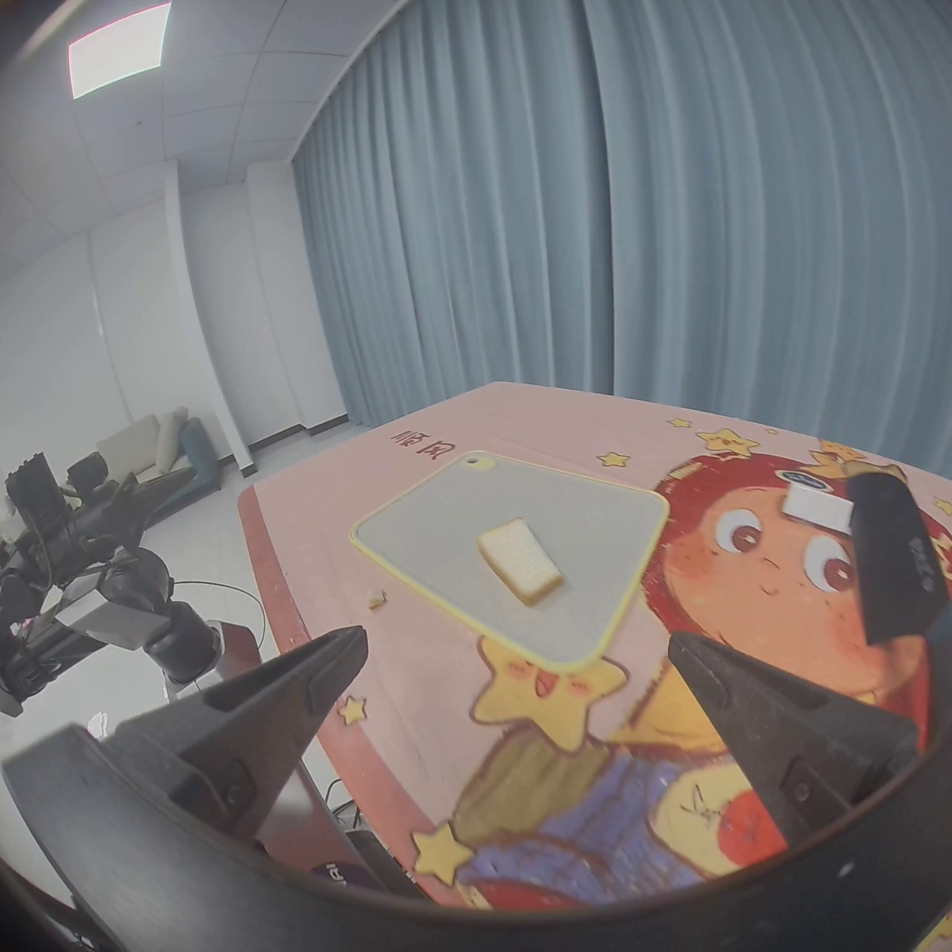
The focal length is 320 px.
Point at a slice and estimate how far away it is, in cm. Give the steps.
Position in the image: (510, 546)
Endpoints: (498, 576), (540, 546)
Span in the image = sqrt((540 - 498)**2 + (576 - 546)**2) = 52 px
Physical span ~ 3.8 cm
Depth = focal length * physical span / span in the image = 320 * 3.8 / 52 = 23.4 cm
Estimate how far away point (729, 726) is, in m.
0.06
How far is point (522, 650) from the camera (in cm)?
17.8
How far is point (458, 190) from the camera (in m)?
1.11
